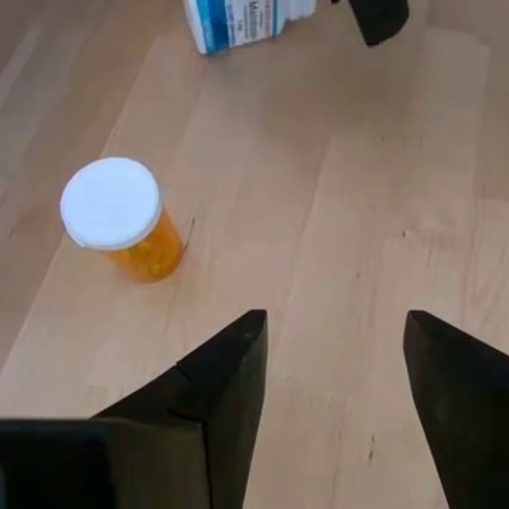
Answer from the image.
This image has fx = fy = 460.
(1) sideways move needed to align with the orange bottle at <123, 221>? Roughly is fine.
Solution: From here, 0.09 meters to the left.
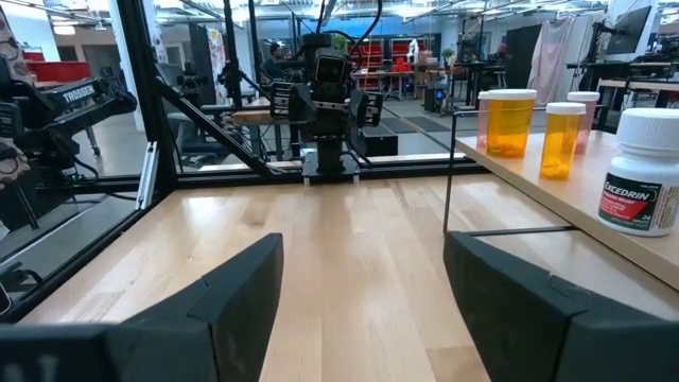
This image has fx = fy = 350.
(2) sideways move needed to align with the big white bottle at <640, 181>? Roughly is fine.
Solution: From here, 0.15 meters to the right.
